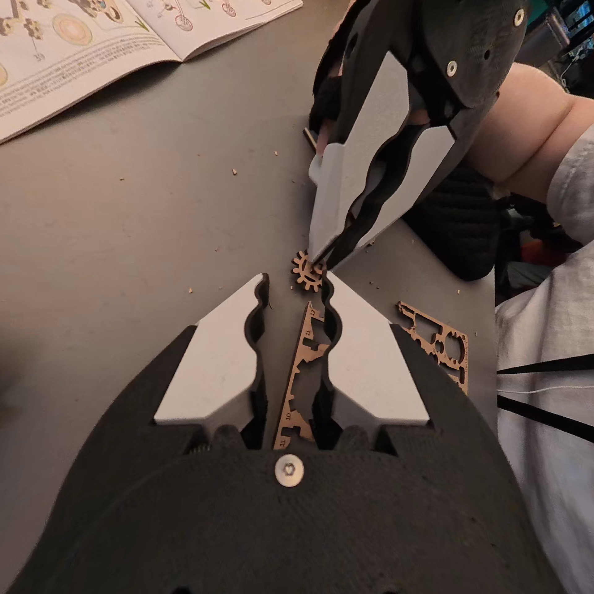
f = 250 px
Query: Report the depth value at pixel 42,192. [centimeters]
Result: ~11.3 cm.
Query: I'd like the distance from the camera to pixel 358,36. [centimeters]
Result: ~10.8 cm.
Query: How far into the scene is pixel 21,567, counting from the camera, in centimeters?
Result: ~9.0 cm.
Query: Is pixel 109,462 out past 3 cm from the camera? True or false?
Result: True.
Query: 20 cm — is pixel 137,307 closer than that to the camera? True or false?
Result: True.
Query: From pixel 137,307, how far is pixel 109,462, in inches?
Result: ~3.2 in.
